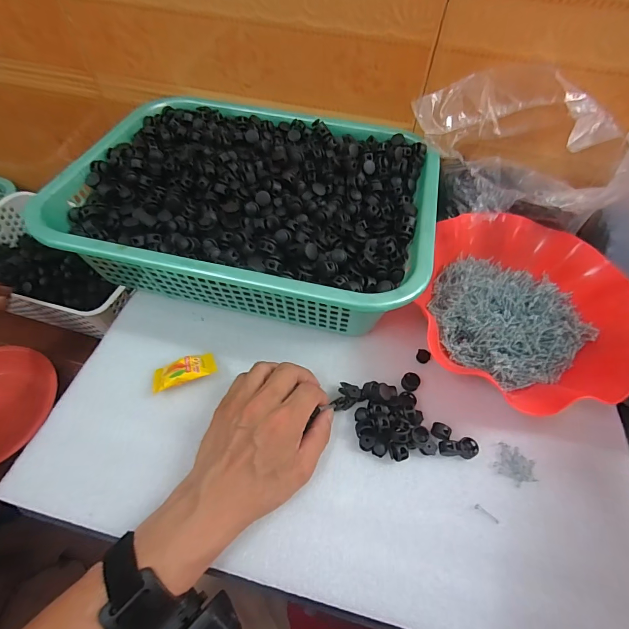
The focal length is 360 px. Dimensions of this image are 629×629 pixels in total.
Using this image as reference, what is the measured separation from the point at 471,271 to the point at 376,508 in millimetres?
268

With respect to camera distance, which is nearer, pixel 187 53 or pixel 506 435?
pixel 506 435

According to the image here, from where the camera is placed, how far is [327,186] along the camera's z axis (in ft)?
1.362

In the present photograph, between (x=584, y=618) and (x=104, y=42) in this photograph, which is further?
(x=104, y=42)

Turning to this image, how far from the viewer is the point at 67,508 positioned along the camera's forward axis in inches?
11.44

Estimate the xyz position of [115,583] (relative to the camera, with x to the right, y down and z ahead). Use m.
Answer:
(-0.129, 0.175, 0.236)

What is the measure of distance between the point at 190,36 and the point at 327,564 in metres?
0.579

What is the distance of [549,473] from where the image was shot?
1.035ft

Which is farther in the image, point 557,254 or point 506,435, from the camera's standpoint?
point 557,254

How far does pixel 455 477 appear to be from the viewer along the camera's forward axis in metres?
0.316

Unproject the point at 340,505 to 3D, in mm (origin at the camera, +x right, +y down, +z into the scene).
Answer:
(22, 157, 300)

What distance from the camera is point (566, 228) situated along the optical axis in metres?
0.401

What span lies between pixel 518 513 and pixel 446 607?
93 mm

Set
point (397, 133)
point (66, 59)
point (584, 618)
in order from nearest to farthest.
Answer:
point (584, 618) → point (397, 133) → point (66, 59)

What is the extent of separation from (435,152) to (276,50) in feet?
0.731

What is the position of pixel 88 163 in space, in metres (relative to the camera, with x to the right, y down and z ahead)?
(-0.251, -0.168, 0.404)

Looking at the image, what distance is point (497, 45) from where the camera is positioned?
0.373m

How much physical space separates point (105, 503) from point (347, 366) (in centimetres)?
23.9

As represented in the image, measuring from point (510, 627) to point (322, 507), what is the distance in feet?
0.503

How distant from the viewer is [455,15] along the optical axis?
1.205ft

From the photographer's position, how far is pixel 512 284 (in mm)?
405

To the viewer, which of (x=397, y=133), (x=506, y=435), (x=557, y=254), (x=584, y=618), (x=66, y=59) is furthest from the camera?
(x=66, y=59)

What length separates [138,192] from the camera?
1.351 ft
